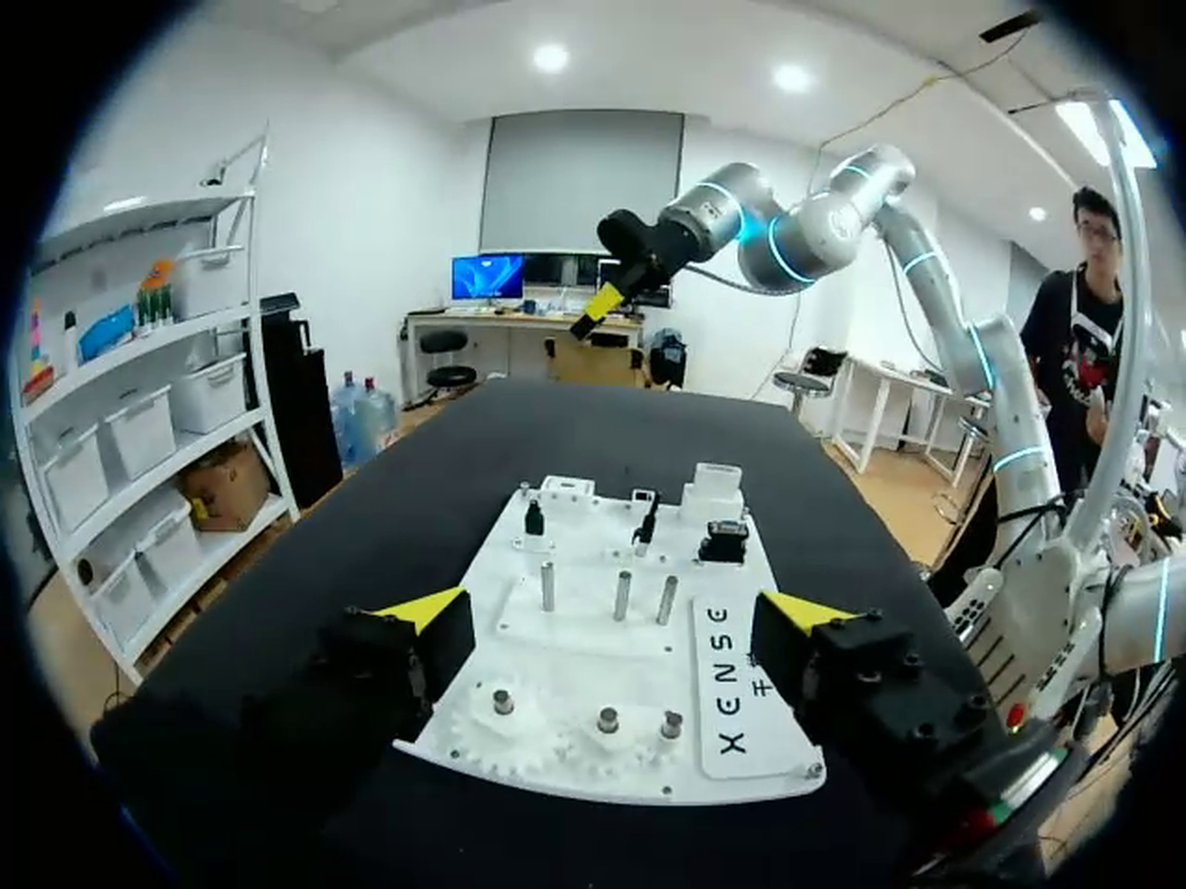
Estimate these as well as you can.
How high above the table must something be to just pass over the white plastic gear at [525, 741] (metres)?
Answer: 0.037 m
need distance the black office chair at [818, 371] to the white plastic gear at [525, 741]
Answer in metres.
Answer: 2.407 m
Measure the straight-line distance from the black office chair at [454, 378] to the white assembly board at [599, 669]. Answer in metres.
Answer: 2.040 m
